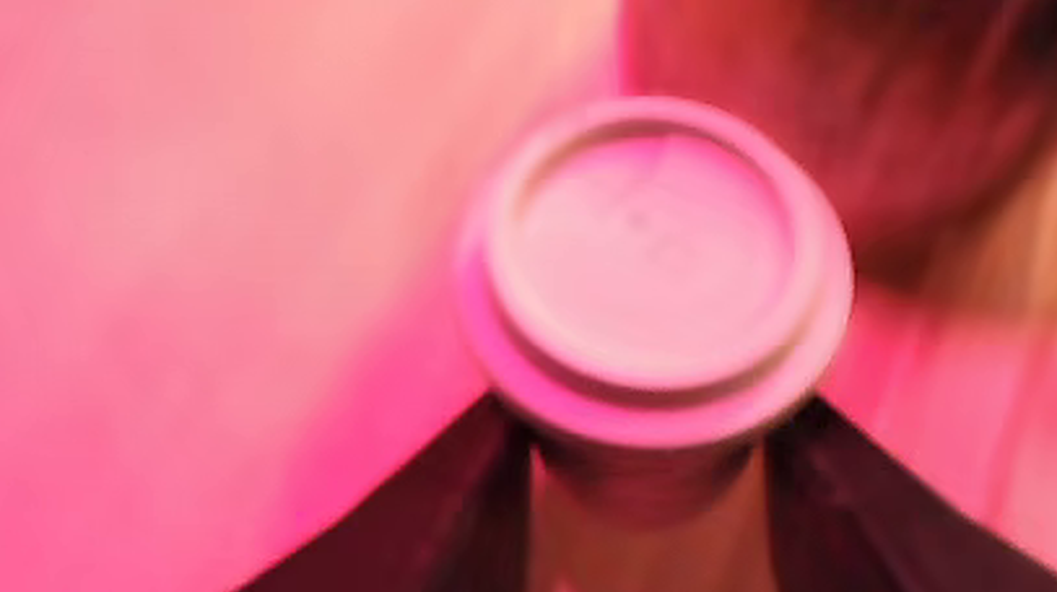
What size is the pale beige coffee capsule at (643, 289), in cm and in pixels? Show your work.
Actual size ≈ 3.1 cm
Opposite edges: (506, 164), (784, 419)
Size in the image = √((784 - 506)² + (419 - 164)²) = 377 px
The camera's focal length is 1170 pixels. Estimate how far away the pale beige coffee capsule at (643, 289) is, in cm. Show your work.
Depth = focal length × actual size / size in the image = 1170 × 3.1 / 377 = 9.6 cm
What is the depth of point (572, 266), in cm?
9.6
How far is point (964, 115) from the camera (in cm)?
13.7
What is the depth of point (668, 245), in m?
0.096
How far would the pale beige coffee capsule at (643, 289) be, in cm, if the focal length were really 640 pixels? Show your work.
Depth = focal length × actual size / size in the image = 640 × 3.1 / 377 = 5.3 cm
